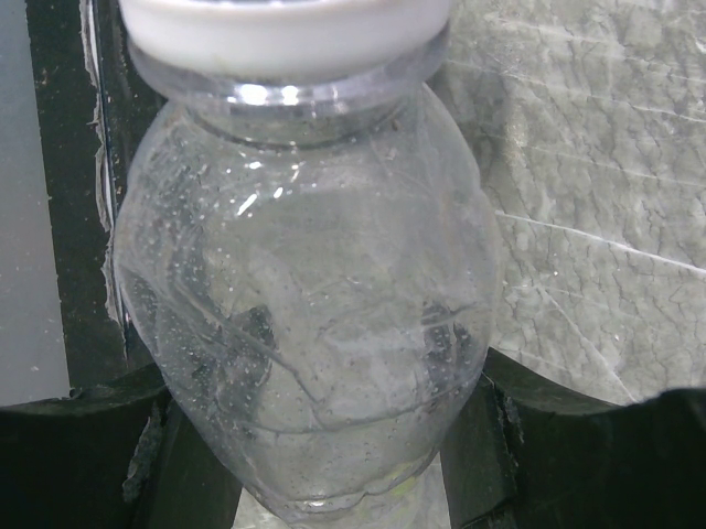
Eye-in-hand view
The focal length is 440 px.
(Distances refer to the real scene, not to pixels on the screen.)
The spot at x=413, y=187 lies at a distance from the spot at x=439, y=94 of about 6 centimeters.
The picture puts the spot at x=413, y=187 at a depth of 29 centimeters.
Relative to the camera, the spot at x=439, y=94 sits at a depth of 25 centimeters.
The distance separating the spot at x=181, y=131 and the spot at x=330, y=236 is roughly 13 centimeters.
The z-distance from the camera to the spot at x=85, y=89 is 30 centimeters.
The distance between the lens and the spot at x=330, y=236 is 29 centimeters.
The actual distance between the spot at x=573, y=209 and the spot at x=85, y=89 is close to 33 centimeters.
